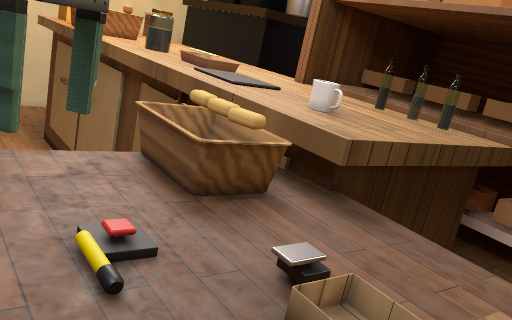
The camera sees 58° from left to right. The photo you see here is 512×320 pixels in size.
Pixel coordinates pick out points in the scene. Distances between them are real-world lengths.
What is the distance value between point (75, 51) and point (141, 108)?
745 mm

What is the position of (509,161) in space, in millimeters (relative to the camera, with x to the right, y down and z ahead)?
(920, 5, 1679)

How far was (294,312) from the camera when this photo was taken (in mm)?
627

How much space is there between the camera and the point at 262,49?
385.0cm

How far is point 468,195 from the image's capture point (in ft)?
5.89

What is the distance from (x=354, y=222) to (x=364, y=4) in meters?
1.54

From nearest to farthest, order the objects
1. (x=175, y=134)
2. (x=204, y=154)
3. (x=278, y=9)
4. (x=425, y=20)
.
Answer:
(x=204, y=154), (x=175, y=134), (x=425, y=20), (x=278, y=9)

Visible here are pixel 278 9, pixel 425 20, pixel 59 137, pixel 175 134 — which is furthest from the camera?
pixel 278 9

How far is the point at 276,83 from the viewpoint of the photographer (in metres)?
2.18

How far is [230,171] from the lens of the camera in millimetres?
1062

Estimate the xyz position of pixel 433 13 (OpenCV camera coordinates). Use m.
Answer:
(0.796, -0.657, 2.074)

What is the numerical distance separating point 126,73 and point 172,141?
1552 millimetres

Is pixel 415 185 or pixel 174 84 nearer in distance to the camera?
pixel 415 185

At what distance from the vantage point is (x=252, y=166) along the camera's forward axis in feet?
3.58

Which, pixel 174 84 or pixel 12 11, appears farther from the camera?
pixel 174 84

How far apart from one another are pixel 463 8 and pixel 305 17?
2283 mm

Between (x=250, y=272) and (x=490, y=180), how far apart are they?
2465 millimetres

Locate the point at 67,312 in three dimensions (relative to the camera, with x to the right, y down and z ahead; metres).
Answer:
(-0.233, 0.189, 0.572)

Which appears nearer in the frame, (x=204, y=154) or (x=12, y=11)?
(x=12, y=11)

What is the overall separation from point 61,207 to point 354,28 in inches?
83.39

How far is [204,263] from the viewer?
76.0 cm

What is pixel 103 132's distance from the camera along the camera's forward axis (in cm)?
270.6

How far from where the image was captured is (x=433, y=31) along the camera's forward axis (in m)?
2.94
